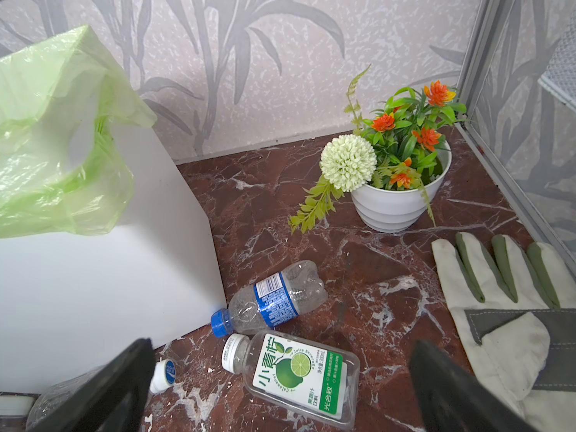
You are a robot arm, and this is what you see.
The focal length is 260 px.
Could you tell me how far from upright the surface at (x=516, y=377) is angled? 79 deg
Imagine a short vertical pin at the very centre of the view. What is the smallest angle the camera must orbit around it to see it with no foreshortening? 52 deg
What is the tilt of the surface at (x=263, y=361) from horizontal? 4 deg
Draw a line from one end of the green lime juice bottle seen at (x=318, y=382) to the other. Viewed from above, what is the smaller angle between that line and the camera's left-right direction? 16 deg
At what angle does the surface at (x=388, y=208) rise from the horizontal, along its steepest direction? 81 deg
